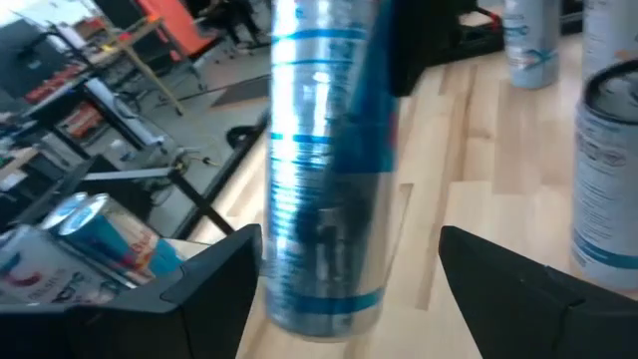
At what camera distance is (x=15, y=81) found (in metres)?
2.41

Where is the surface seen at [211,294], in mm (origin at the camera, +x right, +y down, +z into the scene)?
(-24, 24, 69)

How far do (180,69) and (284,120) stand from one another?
505.4 centimetres

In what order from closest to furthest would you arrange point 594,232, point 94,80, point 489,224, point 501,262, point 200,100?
1. point 501,262
2. point 594,232
3. point 489,224
4. point 94,80
5. point 200,100

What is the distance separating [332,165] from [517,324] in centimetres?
6.8

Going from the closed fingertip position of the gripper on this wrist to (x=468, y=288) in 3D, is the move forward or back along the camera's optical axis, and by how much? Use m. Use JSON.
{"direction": "back", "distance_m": 0.020}

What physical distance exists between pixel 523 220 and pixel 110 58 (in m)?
4.12

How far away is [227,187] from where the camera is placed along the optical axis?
23.39 inches

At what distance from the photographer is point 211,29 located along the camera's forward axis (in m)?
4.57

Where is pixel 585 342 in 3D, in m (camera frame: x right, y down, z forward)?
(0.045, 0.027, 0.055)

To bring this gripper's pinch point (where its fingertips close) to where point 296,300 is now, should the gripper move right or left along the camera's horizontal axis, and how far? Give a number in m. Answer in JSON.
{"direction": "left", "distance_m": 0.020}

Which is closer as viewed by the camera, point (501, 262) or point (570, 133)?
point (501, 262)

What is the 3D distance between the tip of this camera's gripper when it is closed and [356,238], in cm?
0.8

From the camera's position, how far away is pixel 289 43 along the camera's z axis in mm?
111

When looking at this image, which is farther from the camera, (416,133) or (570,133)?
(416,133)

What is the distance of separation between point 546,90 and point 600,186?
285 mm

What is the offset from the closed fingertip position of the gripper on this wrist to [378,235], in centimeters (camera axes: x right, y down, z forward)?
(1.1, 0.1, 1.2)

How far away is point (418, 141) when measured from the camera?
447mm

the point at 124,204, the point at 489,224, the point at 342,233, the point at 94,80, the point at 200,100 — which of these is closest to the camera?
the point at 342,233

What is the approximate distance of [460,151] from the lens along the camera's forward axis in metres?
0.40

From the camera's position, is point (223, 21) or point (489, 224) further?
point (223, 21)

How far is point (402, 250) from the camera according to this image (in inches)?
13.29

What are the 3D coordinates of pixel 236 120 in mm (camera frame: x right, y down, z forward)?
(-816, -597, 3099)

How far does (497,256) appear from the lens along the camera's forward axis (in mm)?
80

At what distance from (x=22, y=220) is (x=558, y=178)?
2.89m

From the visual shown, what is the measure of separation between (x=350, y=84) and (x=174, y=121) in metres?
4.27

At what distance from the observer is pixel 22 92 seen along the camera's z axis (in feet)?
8.01
